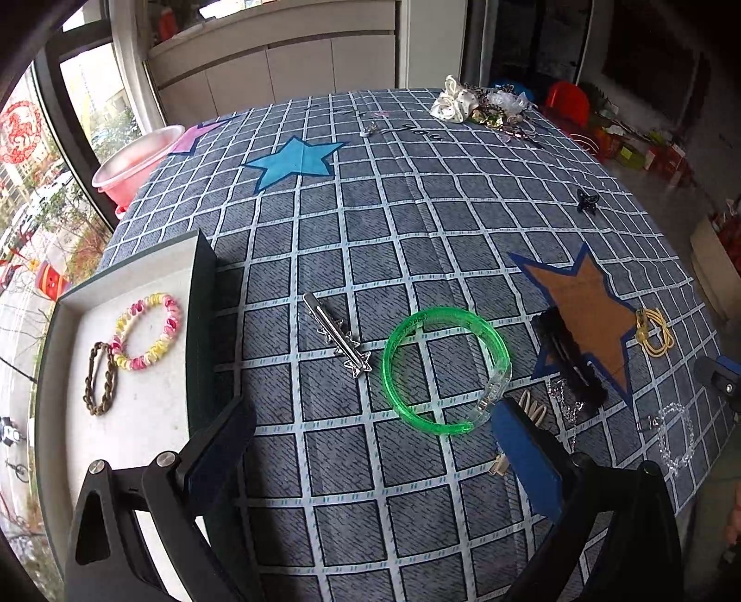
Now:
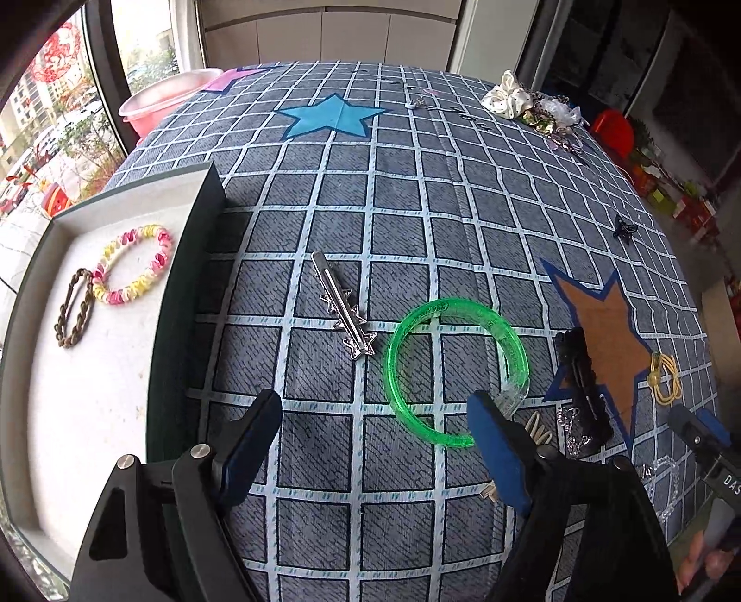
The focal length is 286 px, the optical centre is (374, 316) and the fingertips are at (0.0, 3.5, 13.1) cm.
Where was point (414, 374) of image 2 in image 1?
[409, 379]
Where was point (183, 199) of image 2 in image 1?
[180, 265]
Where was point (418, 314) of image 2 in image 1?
[403, 328]
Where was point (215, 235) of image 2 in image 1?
[216, 294]
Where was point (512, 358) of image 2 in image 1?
[493, 348]
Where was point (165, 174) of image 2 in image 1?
[158, 246]
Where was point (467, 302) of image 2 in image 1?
[444, 308]
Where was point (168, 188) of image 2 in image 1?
[164, 258]
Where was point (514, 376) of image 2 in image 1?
[497, 363]
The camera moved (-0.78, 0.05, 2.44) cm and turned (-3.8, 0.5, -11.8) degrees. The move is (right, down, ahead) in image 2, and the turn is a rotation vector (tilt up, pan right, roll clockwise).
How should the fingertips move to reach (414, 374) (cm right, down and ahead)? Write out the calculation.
Match in image 1: (409, 379)
Lens distortion: small
Without the rotation = (409, 379) rotated by (3.8, -0.5, 11.8) degrees = (395, 365)
Parallax in x = 395 - 414 = -19 px
Pixels from centre = 395 - 374 = 21 px
Depth = (focal length * move right - pixels from centre * move ahead) / parallax = (286 * (-0.78) - 21 * 2.44) / (-19) = (-223.08 - 51.24) / (-19) = -274.32 / (-19) = 14.4 cm
Right of the camera = (x - centre x) * depth / focal length = (414 - 374) * 14.4 / 286 = 2.0 cm
Down from the camera = (y - centre y) * depth / focal length = (374 - 316) * 14.4 / 286 = 2.9 cm
From the fingertips = (right, down, depth) - fingertips = (2.0, 2.9, 14.4) - (0.0, 3.5, 13.1) = (2.0, -0.6, 1.3) cm
If I closed now, would that point be between the fingertips? maybe
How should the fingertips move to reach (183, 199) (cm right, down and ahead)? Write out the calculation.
Match in image 1: (180, 265)
Lens distortion: too large to triangulate
Depth by eye ~ 17.1 cm
Right of the camera ~ -14.7 cm
Down from the camera ~ -9.1 cm
From the fingertips = (right, down, depth) - fingertips = (-14.7, -9.1, 17.1) - (0.0, 3.5, 13.1) = (-14.7, -12.6, 4.0) cm
If I closed now, would that point be between the fingertips? no
